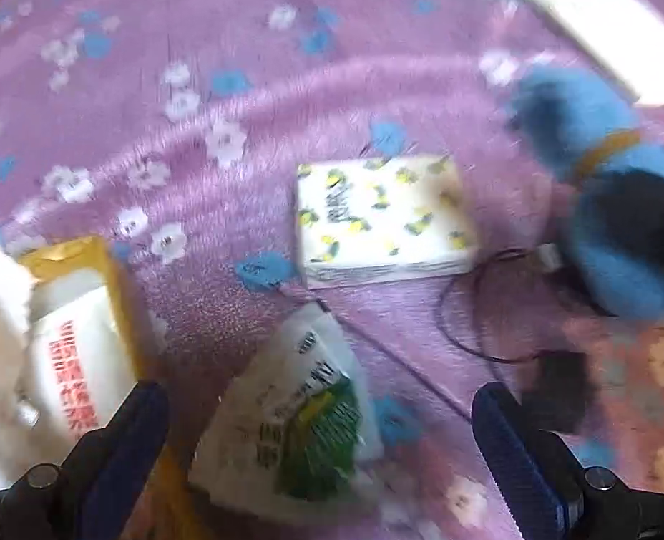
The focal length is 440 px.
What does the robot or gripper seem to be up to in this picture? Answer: It seems to be getting ready to pick up one of the small packets lying on the flowered cloth.
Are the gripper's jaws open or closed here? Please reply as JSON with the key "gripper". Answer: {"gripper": "open"}
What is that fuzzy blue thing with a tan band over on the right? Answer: A fluffy blue plush item
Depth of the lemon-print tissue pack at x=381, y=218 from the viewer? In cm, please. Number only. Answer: 17.8
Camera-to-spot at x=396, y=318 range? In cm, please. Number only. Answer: 18.3
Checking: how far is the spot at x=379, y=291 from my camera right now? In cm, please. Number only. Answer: 18.9
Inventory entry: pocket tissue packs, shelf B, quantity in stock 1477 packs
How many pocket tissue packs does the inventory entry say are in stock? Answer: The entry lists 1477 packs in stock.
